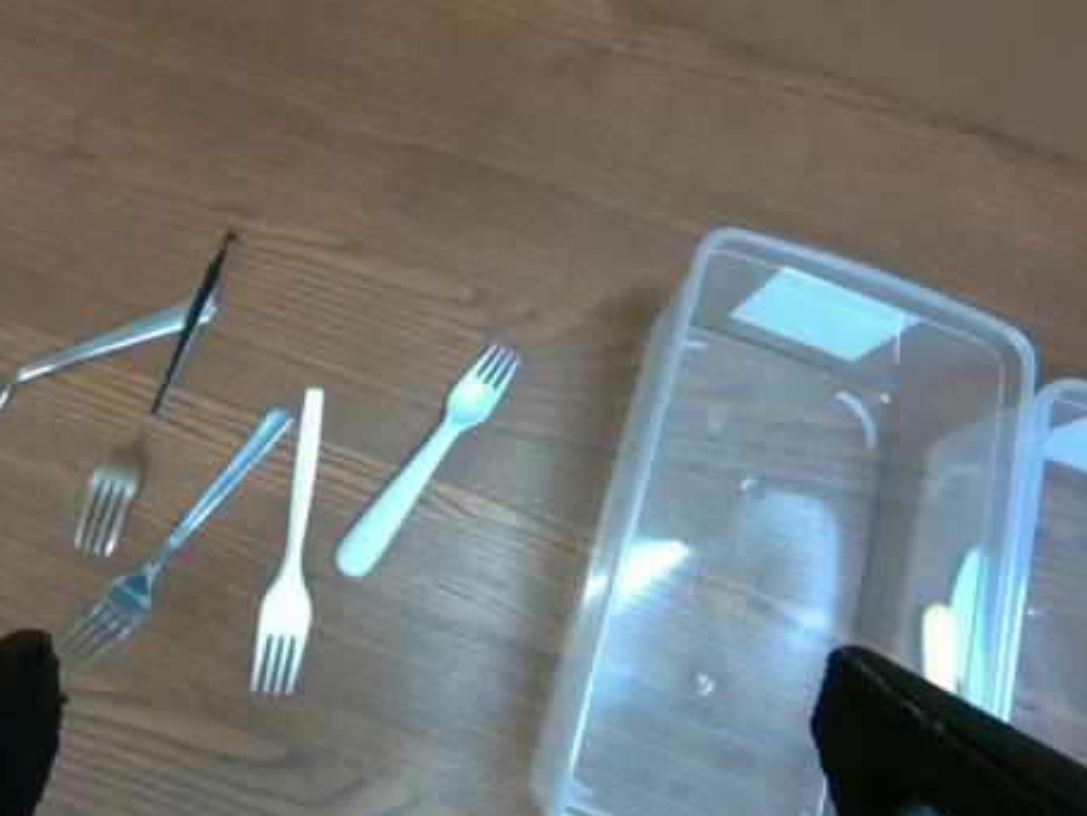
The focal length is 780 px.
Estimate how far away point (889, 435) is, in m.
0.485
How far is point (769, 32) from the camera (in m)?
0.547
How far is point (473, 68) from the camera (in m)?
0.533
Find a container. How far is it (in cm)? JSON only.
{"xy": [814, 502], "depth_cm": 47.1}
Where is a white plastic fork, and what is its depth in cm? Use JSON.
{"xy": [286, 601], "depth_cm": 42.5}
